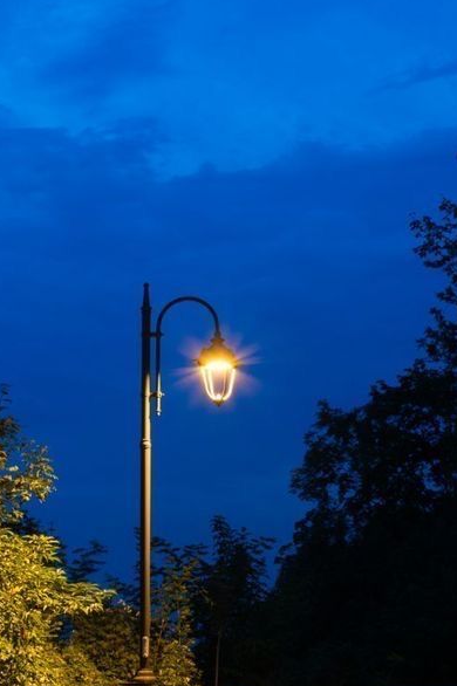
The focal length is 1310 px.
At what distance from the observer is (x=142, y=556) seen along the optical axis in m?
13.8

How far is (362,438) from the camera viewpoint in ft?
104

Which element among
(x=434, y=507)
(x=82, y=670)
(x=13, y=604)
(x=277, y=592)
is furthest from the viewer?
(x=434, y=507)

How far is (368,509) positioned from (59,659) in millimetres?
18401

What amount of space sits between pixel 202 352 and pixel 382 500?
18.5m

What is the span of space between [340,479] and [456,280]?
6.35 meters

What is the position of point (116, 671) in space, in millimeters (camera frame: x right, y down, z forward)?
(-1545, 4534, 17950)

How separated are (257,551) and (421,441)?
10.5m

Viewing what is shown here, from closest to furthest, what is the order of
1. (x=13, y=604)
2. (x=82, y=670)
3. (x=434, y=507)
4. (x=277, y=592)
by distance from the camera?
1. (x=13, y=604)
2. (x=82, y=670)
3. (x=277, y=592)
4. (x=434, y=507)

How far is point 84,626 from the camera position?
58.9 ft

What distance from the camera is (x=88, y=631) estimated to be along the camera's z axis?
17.9m

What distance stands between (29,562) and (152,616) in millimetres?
6248

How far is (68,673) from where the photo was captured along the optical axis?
16.0 metres

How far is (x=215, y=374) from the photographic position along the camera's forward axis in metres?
14.2

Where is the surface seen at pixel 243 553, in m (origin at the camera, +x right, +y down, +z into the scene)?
(0.25, 3.60, 22.34)

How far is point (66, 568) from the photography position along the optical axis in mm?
17441

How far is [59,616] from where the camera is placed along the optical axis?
1513 centimetres

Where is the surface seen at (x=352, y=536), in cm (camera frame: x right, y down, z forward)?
(300, 471, 3165)

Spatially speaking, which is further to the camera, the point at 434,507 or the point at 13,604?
the point at 434,507

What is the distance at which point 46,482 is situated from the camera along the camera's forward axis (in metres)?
14.4

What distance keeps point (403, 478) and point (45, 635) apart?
62.5ft

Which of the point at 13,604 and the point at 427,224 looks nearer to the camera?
the point at 13,604
